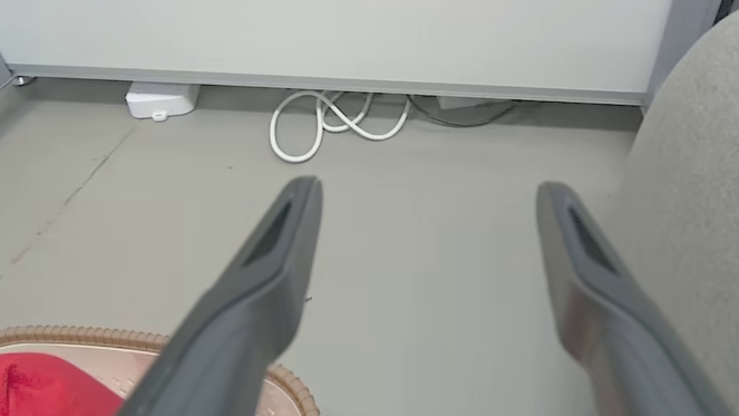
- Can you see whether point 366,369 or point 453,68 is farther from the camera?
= point 453,68
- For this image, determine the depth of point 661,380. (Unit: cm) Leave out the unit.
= 6.3
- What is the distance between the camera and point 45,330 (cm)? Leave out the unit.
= 40.3
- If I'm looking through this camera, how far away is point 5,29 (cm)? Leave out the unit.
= 78.3
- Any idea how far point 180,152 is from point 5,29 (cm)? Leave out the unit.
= 29.8
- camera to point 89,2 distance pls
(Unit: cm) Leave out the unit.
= 72.1
